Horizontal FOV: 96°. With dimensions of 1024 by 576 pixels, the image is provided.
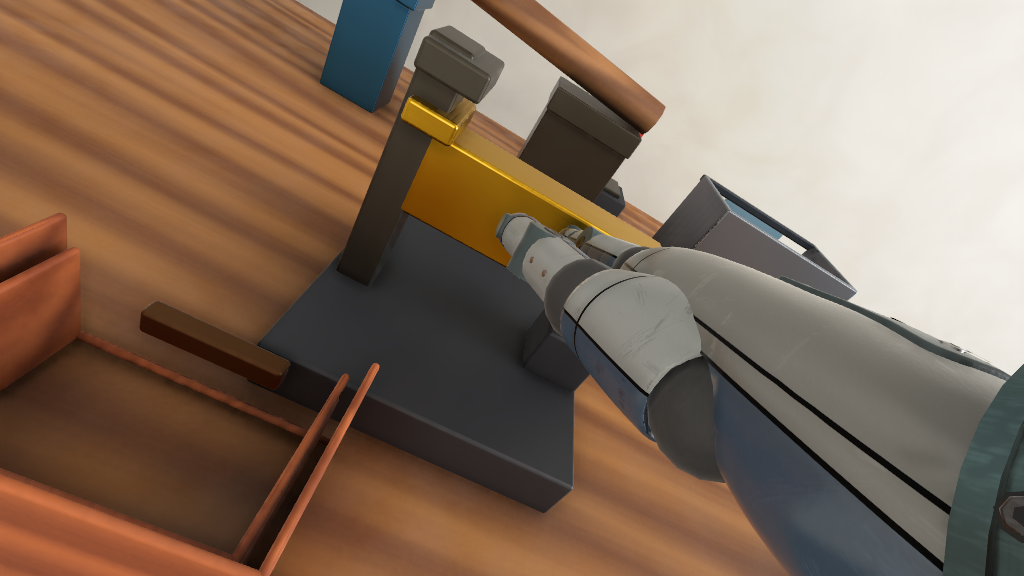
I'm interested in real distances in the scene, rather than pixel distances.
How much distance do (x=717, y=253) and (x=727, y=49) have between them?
5.375 feet

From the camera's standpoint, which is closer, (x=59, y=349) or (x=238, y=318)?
(x=59, y=349)

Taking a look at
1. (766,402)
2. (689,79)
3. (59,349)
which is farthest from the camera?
(689,79)

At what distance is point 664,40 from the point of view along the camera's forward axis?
1693 millimetres

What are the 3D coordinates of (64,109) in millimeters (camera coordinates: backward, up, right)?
(-275, 106, -267)

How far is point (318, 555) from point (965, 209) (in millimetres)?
2608

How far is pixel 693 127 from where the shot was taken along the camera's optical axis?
6.040ft

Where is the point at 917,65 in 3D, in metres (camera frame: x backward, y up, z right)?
(-1.640, 0.790, 1.440)

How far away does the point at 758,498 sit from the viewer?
6.1 centimetres

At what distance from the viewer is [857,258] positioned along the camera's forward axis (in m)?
2.052

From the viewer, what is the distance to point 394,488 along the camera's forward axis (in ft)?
0.685

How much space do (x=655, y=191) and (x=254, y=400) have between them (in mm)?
1994

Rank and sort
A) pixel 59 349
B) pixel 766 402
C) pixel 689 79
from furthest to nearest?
pixel 689 79, pixel 59 349, pixel 766 402

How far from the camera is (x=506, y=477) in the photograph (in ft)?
0.737

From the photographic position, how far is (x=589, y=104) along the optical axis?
18.07 inches

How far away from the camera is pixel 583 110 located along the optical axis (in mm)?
456

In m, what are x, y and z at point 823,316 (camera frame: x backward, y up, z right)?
(-0.070, -0.004, 0.047)

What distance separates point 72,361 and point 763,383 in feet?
0.783

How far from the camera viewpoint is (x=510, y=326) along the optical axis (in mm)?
293

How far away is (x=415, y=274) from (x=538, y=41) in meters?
0.293

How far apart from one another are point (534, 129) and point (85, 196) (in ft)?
1.217

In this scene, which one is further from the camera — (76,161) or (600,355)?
(76,161)

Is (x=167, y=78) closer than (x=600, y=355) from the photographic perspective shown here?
No
